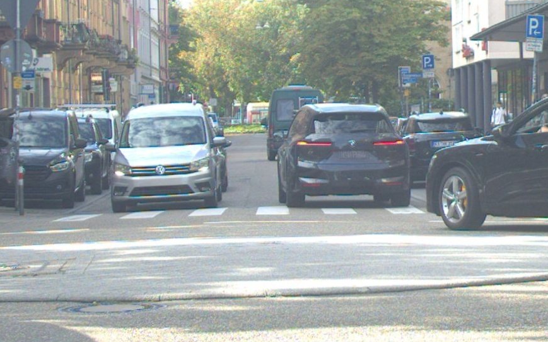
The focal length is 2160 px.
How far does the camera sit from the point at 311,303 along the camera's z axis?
15495 mm

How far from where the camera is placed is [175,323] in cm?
1443

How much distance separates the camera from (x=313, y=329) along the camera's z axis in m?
14.0

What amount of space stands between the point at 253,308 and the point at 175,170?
67.7 feet

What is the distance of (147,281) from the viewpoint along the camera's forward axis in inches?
665

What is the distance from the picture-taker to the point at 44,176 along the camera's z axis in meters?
38.4

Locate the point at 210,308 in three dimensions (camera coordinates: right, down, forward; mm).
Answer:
(-444, 967, 15282)

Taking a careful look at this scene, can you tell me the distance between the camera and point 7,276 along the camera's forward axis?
17.9 metres

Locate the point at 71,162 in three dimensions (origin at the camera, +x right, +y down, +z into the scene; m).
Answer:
(-3.62, -0.15, 38.79)

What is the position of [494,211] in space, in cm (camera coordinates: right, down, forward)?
(252, 46, 2462)

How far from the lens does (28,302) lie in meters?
16.2

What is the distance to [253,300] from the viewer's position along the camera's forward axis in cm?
1576

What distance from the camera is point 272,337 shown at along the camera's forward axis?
13.4m
